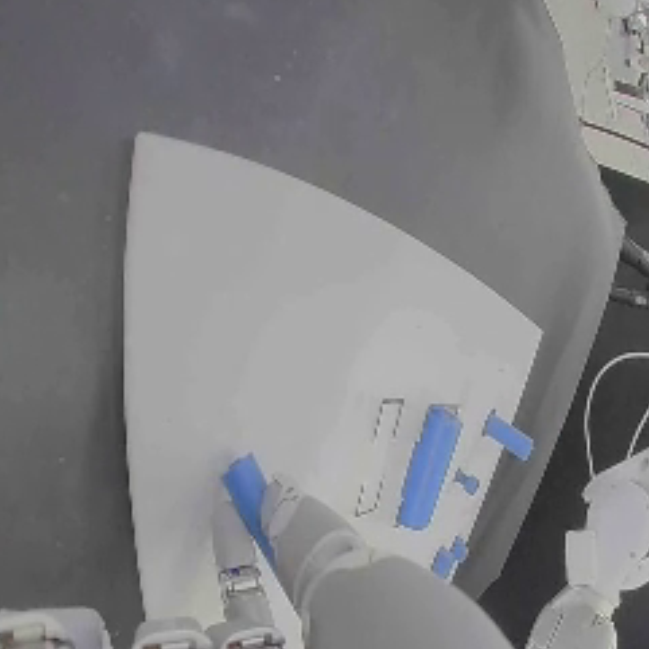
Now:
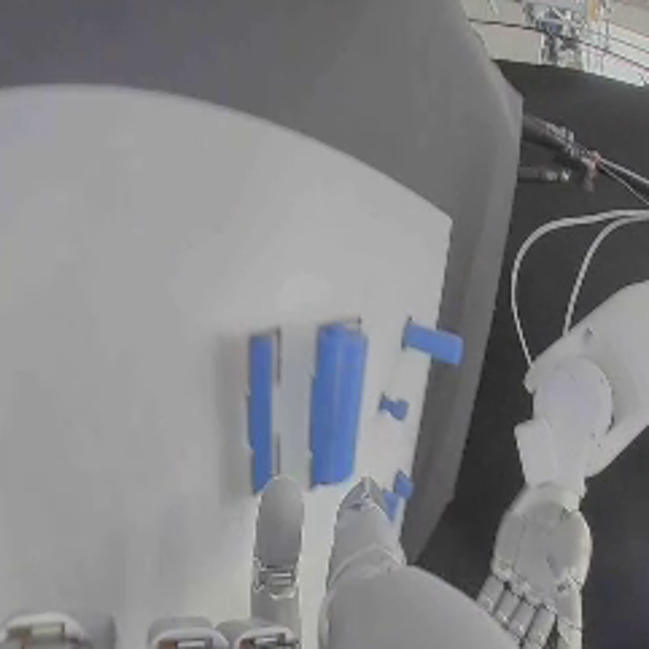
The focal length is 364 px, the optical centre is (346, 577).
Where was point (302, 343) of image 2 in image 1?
[413, 414]
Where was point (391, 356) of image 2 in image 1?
[472, 439]
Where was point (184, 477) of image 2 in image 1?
[313, 484]
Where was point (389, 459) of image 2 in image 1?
[453, 523]
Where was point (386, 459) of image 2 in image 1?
[451, 523]
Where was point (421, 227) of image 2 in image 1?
[514, 335]
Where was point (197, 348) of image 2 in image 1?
[345, 395]
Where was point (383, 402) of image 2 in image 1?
[458, 475]
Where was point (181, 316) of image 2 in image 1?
[341, 369]
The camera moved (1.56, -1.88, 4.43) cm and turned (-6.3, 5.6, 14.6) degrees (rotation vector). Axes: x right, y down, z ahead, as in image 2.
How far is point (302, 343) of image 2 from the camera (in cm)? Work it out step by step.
In image 1: (413, 414)
Lens distortion: too large to triangulate
Depth ≈ 14.6 cm
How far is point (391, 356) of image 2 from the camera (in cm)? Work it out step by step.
In image 1: (472, 439)
Lens distortion: too large to triangulate
Depth ≈ 24.8 cm
